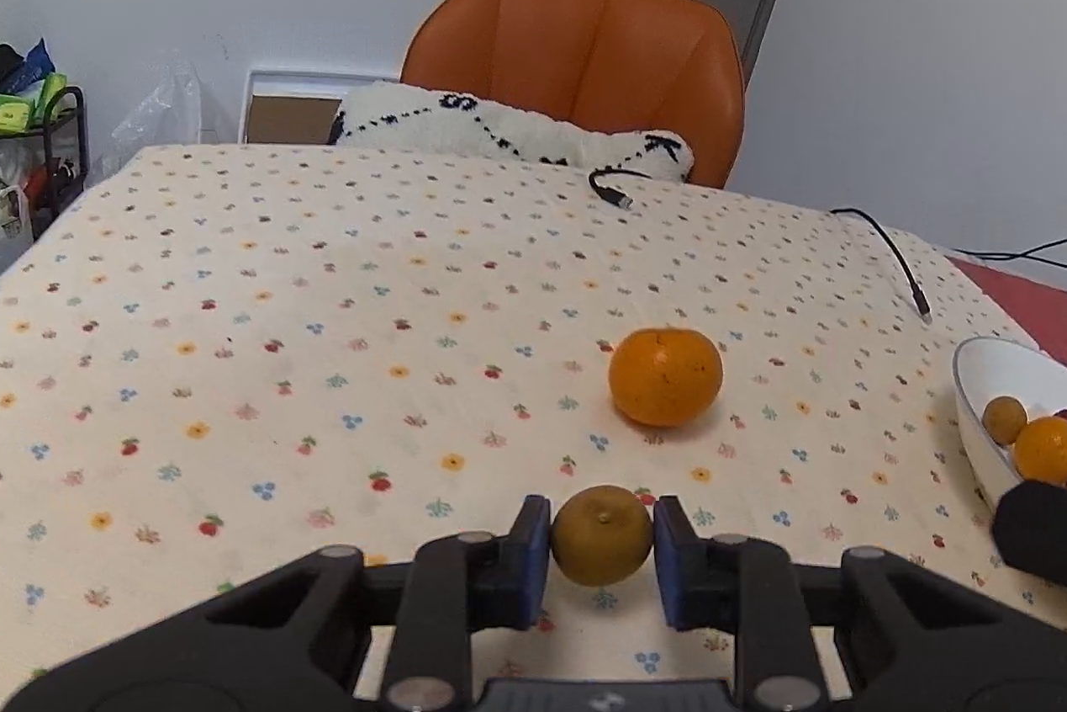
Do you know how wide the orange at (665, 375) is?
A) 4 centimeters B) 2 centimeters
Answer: A) 4 centimeters
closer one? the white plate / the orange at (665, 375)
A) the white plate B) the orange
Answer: B) the orange
